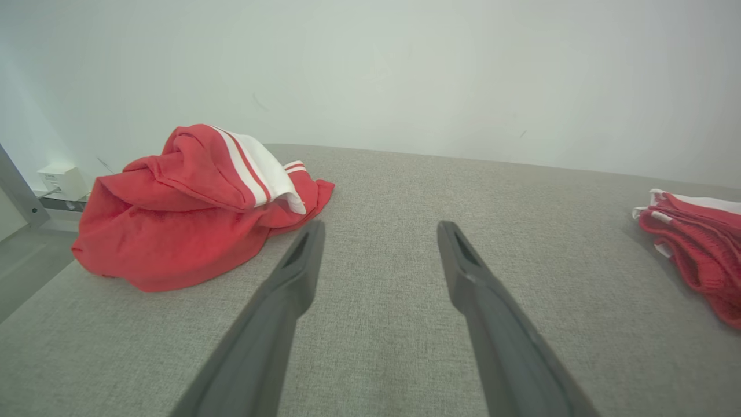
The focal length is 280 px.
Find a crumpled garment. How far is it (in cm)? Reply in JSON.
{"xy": [185, 214], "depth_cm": 19.8}
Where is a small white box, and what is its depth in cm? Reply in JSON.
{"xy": [61, 179], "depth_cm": 73.4}
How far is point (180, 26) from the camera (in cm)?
53.3
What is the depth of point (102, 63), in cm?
58.3
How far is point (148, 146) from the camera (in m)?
0.681
